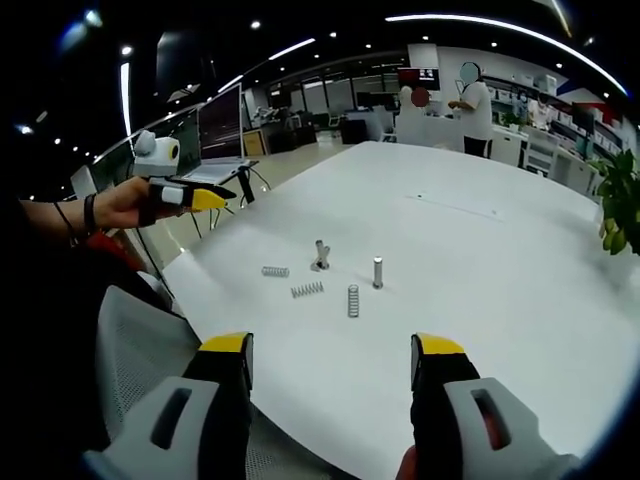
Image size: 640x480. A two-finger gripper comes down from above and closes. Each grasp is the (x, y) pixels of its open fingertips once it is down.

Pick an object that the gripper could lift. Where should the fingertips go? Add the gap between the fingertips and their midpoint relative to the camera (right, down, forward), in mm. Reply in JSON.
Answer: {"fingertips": [[314, 263], [328, 247]], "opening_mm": 44, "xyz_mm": [-11, 18, 366]}

